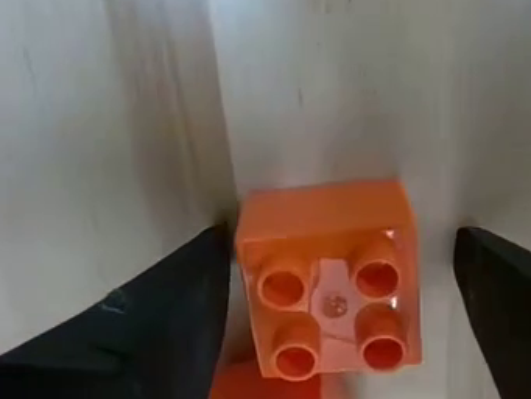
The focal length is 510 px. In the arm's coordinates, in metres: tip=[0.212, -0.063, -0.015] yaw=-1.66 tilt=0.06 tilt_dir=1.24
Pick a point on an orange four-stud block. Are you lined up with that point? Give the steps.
Orange four-stud block: at (327, 298)
Going straight down, the gripper lands at: (357, 252)
Error right in the picture ≈ -0.006 m
Error up in the picture ≈ 0.000 m
Picture right, in the arm's axes = (cos(yaw), sin(yaw)) = (cos(-1.66), sin(-1.66)) = (-0.089, -0.996)
Picture up, in the arm's axes = (-sin(yaw), cos(yaw)) = (0.996, -0.089)
Move = error right × picture right + error up × picture up = -0.006 × (-0.089, -0.996) + 0.000 × (0.996, -0.089) = (0.001, 0.006) m
New position = tip + move = (0.212, -0.063) + (0.001, 0.006) = (0.213, -0.057) m
Distance to move = √(0.001² + 0.006²) = 0.006 m
Lined up (within 0.02 m)? 0.006 < 0.02, so yes
